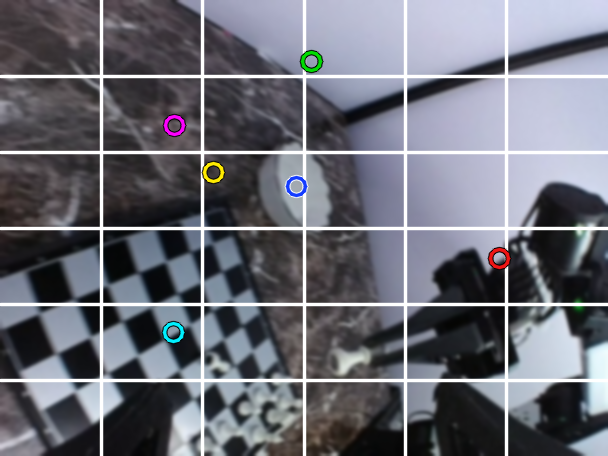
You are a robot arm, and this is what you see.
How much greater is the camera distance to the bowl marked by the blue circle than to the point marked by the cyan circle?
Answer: 20.4 centimeters.
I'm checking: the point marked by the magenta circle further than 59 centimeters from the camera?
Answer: No.
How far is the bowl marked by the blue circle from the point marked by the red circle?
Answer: 50.0 centimeters.
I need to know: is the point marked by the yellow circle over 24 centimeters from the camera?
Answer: Yes.
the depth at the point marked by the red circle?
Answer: 63.4 centimeters.
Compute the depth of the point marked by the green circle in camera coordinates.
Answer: 61.3 centimeters.
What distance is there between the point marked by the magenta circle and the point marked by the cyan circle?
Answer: 22.3 centimeters.
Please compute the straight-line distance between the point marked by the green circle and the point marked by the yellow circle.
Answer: 38.3 centimeters.
